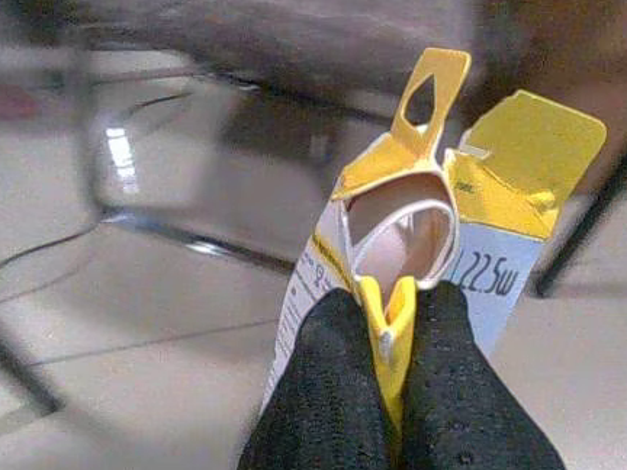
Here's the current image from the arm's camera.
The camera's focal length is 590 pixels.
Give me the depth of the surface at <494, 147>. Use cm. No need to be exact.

12 centimetres.

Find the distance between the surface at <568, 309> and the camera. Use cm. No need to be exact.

89 centimetres.

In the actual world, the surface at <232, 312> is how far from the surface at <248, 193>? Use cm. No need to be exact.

22 centimetres.

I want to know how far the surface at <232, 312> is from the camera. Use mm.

854 millimetres.

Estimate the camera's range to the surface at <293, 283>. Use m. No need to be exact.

0.13 metres.

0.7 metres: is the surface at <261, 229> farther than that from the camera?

Yes.

